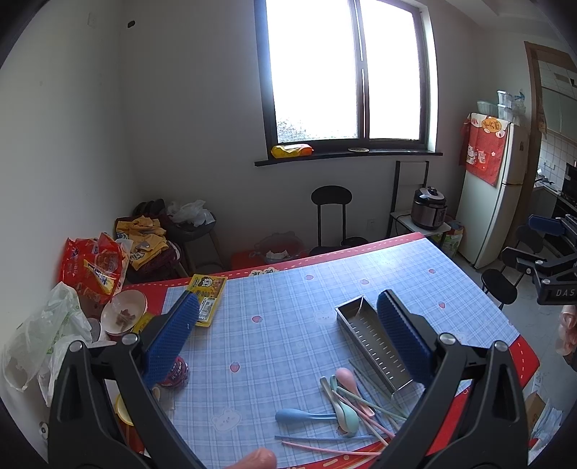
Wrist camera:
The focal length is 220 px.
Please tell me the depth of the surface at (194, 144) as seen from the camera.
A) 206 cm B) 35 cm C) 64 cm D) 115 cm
D

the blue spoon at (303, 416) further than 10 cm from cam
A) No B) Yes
B

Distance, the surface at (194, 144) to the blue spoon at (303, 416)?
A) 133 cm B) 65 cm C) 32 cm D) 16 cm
A

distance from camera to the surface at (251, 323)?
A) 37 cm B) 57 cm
B

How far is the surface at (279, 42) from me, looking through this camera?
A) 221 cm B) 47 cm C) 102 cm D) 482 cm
C

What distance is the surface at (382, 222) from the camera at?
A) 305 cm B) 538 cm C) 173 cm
C

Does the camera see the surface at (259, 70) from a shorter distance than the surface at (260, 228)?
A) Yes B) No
A

